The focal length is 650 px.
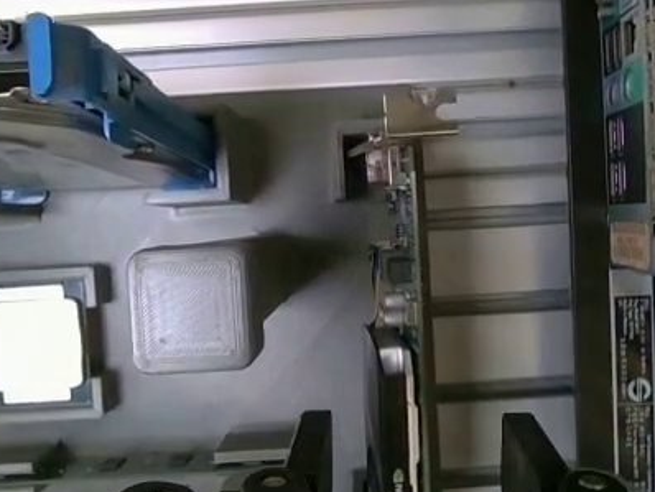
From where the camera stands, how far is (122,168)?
0.229 m

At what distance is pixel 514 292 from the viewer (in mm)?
290

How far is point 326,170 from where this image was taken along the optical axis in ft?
0.950

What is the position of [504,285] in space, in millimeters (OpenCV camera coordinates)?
(80, 18, 290)

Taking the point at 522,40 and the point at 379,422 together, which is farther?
the point at 522,40

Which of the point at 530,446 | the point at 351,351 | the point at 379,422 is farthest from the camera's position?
the point at 351,351

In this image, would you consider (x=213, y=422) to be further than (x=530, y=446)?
Yes

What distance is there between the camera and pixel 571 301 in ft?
0.893

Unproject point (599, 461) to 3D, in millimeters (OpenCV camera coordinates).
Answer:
(117, 93, 272)

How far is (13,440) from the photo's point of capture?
0.963 feet

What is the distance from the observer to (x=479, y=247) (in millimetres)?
290

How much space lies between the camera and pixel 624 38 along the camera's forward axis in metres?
0.242

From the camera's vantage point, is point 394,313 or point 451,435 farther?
point 451,435

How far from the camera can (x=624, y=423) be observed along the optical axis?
27.0 cm

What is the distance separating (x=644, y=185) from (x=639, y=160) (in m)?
0.010

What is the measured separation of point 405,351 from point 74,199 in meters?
0.168

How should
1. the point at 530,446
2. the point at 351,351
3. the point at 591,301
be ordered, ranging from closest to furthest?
the point at 530,446 → the point at 591,301 → the point at 351,351

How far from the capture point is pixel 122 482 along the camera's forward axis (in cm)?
27.4

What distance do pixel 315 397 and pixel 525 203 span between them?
5.07 inches

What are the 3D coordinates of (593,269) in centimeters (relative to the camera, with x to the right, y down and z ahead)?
(11.3, 1.0, 26.9)

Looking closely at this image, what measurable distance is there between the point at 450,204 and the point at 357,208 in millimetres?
42

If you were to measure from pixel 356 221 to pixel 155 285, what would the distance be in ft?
0.497

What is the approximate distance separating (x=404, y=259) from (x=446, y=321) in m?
0.087
